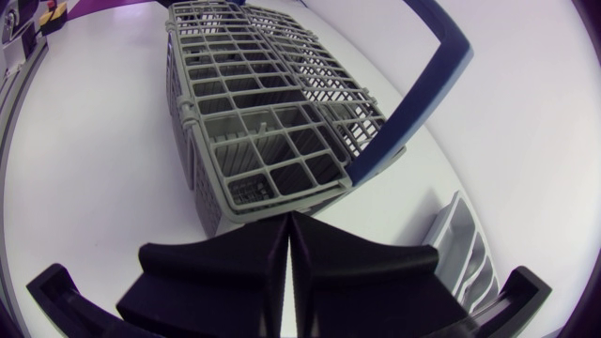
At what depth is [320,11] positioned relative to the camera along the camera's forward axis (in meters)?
0.71

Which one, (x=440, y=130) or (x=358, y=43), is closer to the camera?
(x=440, y=130)

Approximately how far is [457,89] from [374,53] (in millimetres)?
296

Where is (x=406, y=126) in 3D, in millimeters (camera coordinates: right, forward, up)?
(50, 83, 14)

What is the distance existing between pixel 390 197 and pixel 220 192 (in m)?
0.28

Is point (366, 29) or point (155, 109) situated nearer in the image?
point (155, 109)

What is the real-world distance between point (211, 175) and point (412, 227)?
31.7cm

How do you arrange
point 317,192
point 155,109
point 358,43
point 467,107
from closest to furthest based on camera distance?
point 317,192
point 155,109
point 467,107
point 358,43

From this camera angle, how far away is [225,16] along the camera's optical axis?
0.17 metres

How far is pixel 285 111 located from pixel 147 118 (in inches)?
7.32

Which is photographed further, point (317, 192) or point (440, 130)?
point (440, 130)

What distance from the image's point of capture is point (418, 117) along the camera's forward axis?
0.08 metres

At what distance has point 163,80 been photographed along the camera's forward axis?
246 mm

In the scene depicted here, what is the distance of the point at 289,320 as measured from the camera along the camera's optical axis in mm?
155

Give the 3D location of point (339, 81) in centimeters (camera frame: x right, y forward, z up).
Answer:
(4.1, 17.3, 6.7)

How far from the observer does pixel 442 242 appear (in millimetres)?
295

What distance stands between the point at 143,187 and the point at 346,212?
228 millimetres

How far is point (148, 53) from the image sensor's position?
0.26 meters

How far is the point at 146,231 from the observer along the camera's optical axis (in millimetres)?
149

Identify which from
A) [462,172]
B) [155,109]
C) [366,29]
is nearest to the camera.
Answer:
[155,109]

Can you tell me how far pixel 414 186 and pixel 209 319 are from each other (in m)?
0.39

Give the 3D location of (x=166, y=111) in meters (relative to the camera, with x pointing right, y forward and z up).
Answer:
(-0.152, 0.223, 0.057)

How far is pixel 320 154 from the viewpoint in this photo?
110mm
